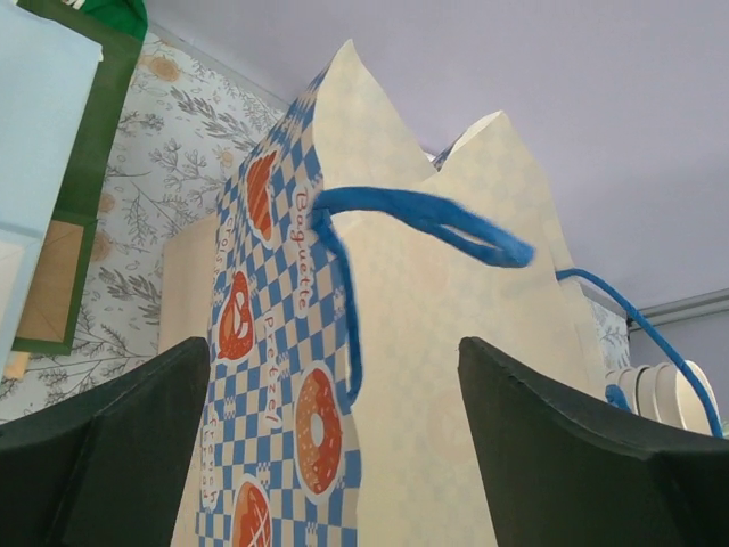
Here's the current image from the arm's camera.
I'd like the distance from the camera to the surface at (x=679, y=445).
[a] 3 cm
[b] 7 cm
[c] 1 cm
[b] 7 cm
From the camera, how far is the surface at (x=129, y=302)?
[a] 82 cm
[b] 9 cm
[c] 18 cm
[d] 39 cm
[d] 39 cm
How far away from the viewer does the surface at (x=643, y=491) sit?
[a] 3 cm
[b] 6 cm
[b] 6 cm
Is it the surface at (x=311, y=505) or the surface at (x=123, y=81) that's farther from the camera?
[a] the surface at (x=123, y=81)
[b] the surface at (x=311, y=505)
[a] the surface at (x=123, y=81)
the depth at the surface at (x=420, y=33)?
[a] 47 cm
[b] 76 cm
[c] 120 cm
[a] 47 cm
